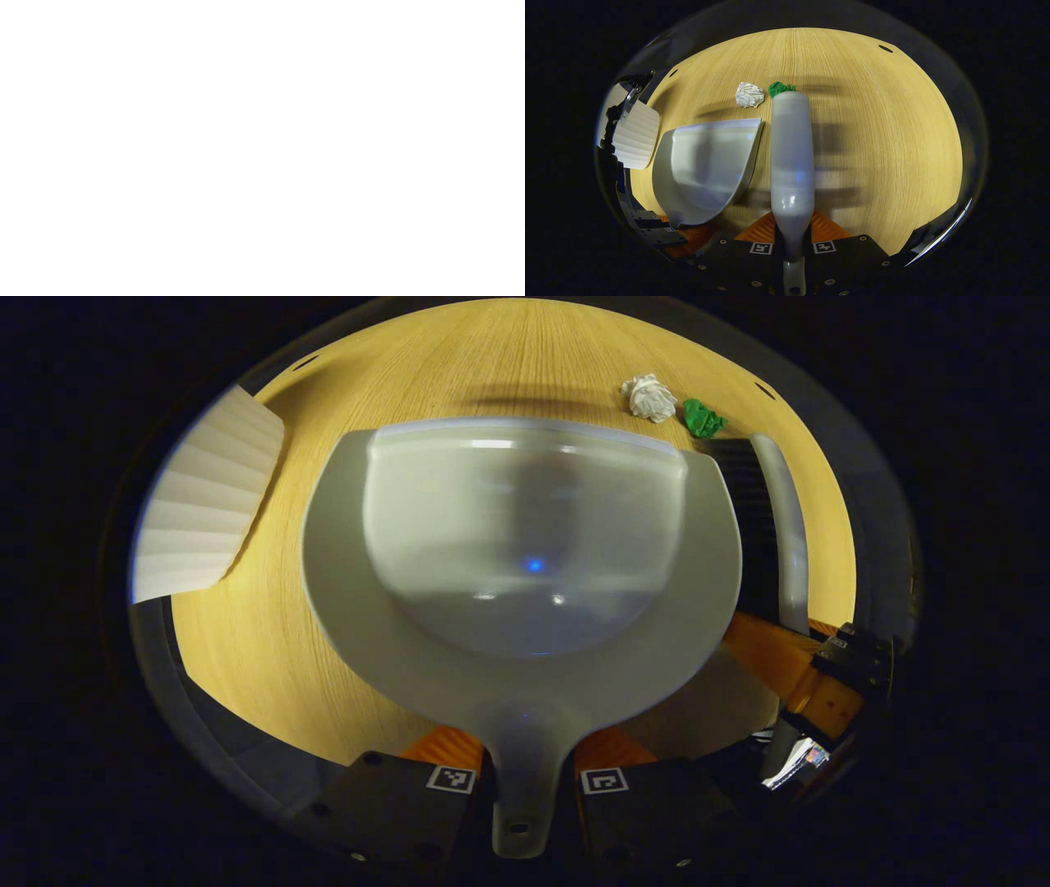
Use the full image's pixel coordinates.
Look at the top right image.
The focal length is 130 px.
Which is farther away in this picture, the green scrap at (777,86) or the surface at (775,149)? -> the green scrap at (777,86)
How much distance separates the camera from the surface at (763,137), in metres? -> 0.167 metres
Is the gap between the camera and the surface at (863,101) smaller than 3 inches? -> no
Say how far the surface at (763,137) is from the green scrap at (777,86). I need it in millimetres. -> 81 millimetres
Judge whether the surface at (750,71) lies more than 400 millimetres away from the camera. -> no
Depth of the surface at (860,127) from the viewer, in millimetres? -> 154 millimetres
